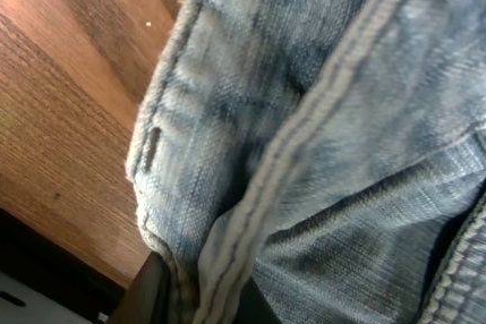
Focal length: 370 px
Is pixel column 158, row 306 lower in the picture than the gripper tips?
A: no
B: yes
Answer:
B
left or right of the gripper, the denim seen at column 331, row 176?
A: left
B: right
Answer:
B
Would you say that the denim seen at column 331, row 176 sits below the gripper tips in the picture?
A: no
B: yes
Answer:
A
